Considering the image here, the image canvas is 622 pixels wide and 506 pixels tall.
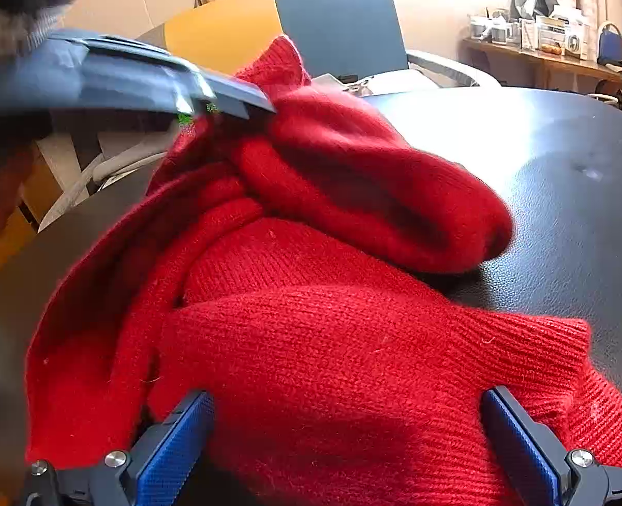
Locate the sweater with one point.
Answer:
[347, 327]

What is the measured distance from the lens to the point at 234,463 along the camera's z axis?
0.094 metres

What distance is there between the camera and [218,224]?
0.164 metres

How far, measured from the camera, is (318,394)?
8.5 centimetres

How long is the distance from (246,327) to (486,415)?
0.094 meters

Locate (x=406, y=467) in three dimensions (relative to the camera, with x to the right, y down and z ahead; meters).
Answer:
(0.026, 0.059, 0.071)

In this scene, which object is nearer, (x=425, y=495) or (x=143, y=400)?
(x=425, y=495)

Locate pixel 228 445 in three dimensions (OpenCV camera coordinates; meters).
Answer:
(-0.031, 0.067, 0.096)

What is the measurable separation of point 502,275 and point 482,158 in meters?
0.165

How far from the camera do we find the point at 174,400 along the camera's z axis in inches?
4.27

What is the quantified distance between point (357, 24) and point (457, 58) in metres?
0.613

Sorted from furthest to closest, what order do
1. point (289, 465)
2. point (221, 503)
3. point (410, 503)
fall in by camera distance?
point (221, 503) > point (289, 465) > point (410, 503)

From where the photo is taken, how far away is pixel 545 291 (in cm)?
15.6

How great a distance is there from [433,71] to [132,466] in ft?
3.407

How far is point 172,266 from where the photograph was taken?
14.9 cm

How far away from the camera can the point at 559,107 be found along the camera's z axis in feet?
1.272

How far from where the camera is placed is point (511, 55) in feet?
2.821

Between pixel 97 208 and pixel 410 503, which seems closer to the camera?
pixel 410 503

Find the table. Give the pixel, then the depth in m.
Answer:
(606, 202), 0.199 m
